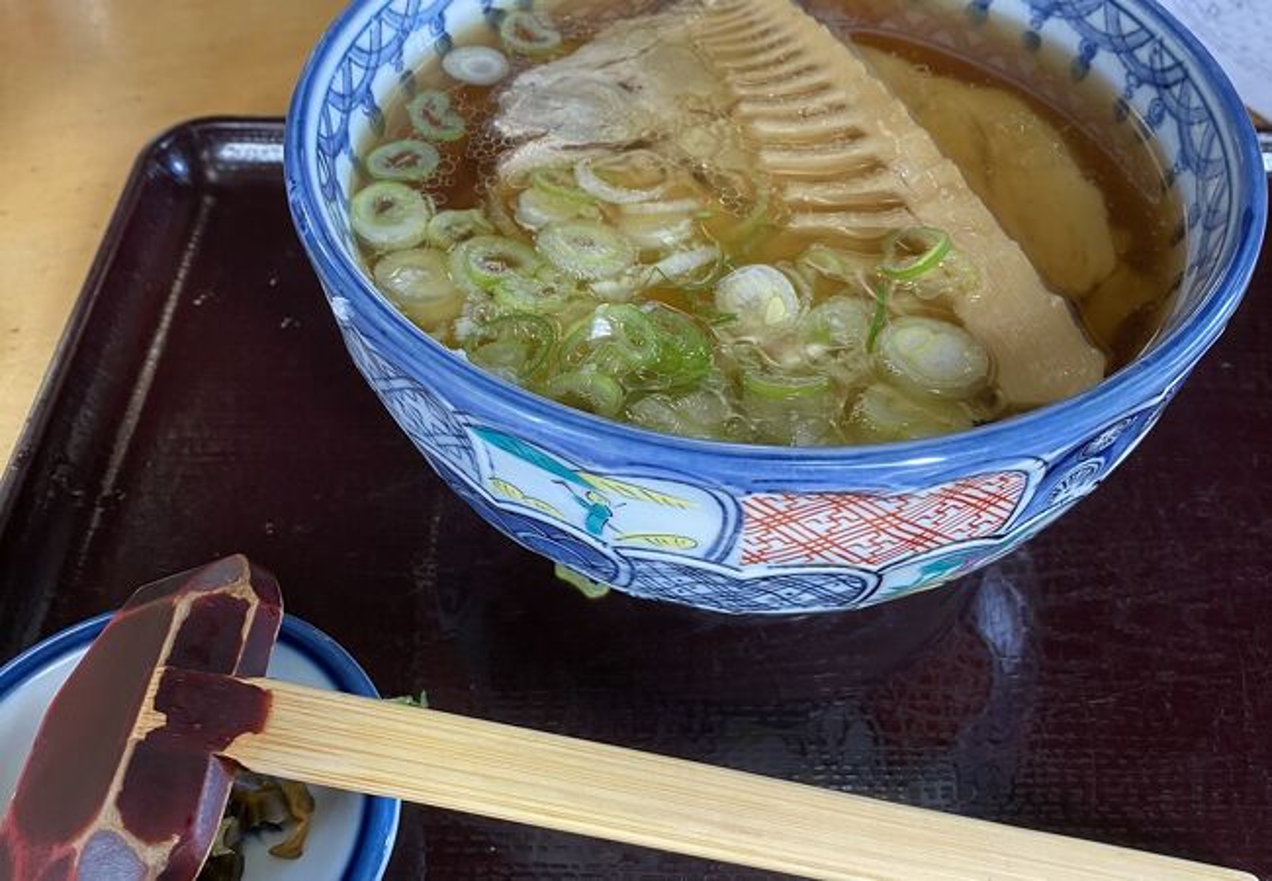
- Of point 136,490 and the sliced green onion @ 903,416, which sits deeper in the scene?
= point 136,490
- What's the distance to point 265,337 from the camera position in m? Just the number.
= 0.474
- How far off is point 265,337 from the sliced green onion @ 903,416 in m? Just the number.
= 0.186
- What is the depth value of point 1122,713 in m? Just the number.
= 0.397
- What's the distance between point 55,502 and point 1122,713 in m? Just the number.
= 0.241
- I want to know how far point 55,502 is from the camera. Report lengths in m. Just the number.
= 0.427
